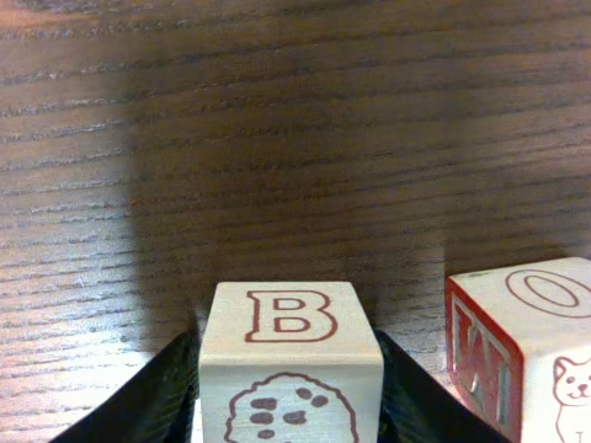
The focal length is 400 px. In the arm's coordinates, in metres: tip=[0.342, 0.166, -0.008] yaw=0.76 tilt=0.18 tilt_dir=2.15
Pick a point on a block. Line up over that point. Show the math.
Block: at (291, 356)
Spot straight below the gripper: (273, 366)
Gap right in the picture ~ 0.002 m
Gap up in the picture ~ 0.017 m
Picture right, in the arm's axes = (cos(yaw), sin(yaw)) = (cos(0.76), sin(0.76)) = (0.725, 0.689)
Picture up, in the arm's axes = (-sin(yaw), cos(yaw)) = (-0.689, 0.725)
Move = gap right * picture right + gap up * picture up = 0.002 * (0.725, 0.689) + 0.017 * (-0.689, 0.725) = (-0.010, 0.014) m
Target = tip + move = (0.342, 0.166) + (-0.010, 0.014) = (0.332, 0.180) m
Length of the move = sqrt((-0.010)**2 + 0.014**2) = 0.017 m
Lined up already (within 0.02 m)? 0.017 < 0.02, so yes
